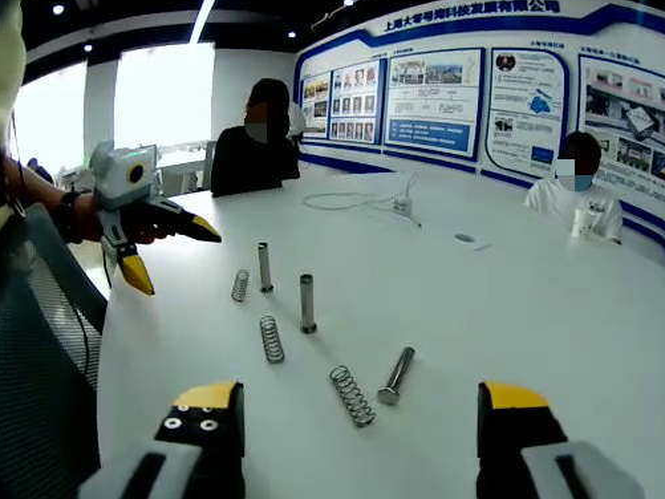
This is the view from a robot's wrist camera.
Question: Which is at less depth: point 437,457 or point 389,140?
Answer: Point 437,457

Question: How far away from the viewer does point 333,132 sit?
Answer: 3.8 meters

Question: What's the distance to point 388,108 from the camera position?
Answer: 2.8 meters

Question: Q: distance between point 333,132 and point 389,140?
Answer: 1.2 meters

Question: Which is the closer of the two, point 414,414 or point 163,81?
Answer: Point 414,414

Question: What distance is there between point 388,108 and point 437,457?
Answer: 3.2 meters

Question: How much is the distance from point 163,81 to point 414,414?
Answer: 5.0 meters

